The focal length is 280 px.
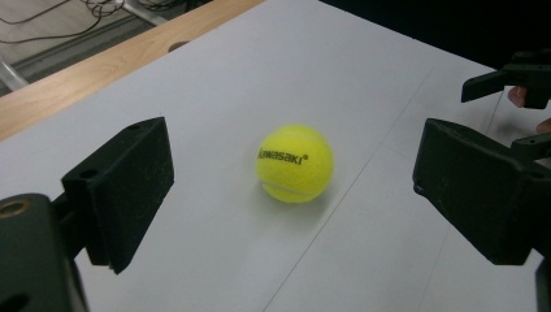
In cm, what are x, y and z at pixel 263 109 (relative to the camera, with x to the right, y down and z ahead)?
(-1.4, -5.4, 33.0)

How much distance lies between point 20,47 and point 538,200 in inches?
81.55

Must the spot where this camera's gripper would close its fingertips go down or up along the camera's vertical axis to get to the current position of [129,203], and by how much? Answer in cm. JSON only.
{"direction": "down", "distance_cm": 1.7}

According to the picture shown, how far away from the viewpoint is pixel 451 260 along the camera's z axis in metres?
0.24

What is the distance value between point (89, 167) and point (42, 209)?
12 millimetres

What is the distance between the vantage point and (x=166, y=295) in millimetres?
203

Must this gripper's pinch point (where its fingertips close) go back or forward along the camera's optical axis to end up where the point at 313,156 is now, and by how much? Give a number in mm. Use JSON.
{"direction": "forward", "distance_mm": 110}

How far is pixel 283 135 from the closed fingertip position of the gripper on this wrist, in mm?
119

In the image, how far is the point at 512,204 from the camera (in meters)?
0.06

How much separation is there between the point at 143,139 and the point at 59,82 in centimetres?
39.3

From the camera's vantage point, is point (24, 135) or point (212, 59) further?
point (212, 59)

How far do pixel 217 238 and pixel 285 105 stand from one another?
17.6cm

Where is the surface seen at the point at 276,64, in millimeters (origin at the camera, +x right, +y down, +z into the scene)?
(1, -126, 388)

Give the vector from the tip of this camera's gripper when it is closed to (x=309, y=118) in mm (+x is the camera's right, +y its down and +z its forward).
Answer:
(35, -38, 220)

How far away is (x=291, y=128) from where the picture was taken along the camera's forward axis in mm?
233

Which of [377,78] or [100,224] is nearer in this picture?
[100,224]

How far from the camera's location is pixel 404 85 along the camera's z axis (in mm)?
385

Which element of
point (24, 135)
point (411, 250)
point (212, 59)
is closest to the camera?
point (411, 250)

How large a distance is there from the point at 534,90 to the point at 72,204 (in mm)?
382

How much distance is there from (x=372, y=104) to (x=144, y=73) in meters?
0.29

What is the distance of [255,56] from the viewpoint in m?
0.40

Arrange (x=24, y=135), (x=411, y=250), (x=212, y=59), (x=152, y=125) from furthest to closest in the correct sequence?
(x=212, y=59) > (x=24, y=135) > (x=411, y=250) > (x=152, y=125)

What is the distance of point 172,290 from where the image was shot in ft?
0.68

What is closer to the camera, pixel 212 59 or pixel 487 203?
pixel 487 203

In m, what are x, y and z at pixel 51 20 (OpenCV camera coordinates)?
(-1.325, -0.804, 1.655)

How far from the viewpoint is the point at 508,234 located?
0.213 ft

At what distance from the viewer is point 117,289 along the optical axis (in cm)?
20.3
